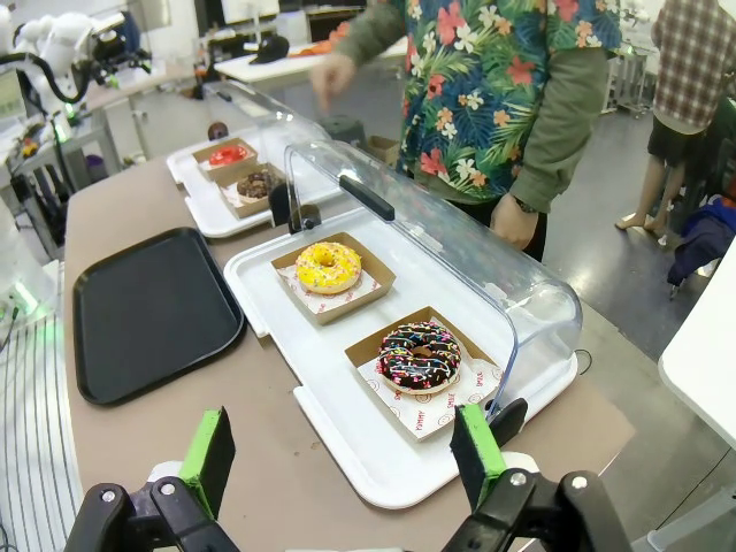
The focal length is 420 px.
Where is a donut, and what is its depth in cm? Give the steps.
Pixel: (420, 353)
Edge pixels: (378, 358), (460, 358)
Apparent size = 460 − 378 = 82 px
True size ≈ 9.2 cm
Depth = focal length × true size / apparent size = 420 × 9.2 / 82 = 47.1 cm
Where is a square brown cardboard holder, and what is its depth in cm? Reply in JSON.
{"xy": [372, 263], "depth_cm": 61.0}
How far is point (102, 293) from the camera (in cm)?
62.2
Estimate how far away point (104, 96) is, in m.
2.13
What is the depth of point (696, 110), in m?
1.32
